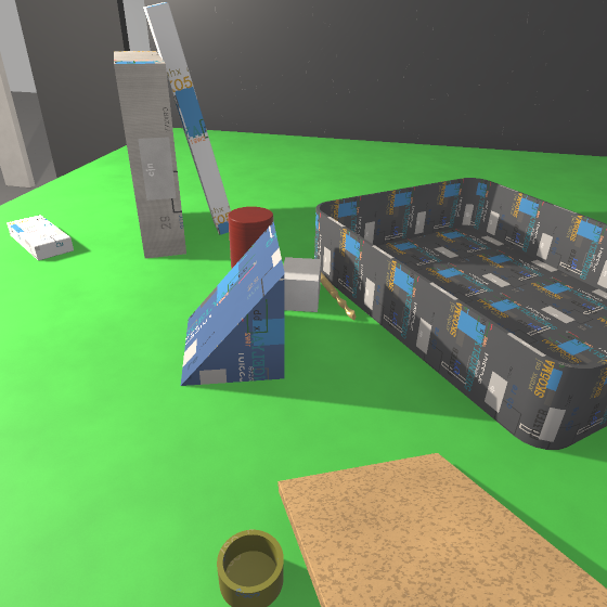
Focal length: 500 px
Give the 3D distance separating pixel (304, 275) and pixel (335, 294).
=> ~4.7 centimetres
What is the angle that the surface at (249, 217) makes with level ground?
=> ~1°
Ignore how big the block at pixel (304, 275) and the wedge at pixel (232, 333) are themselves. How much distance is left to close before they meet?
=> ~0.8 centimetres
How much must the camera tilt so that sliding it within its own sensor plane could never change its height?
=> ~59°
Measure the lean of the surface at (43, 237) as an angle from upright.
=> ~89°
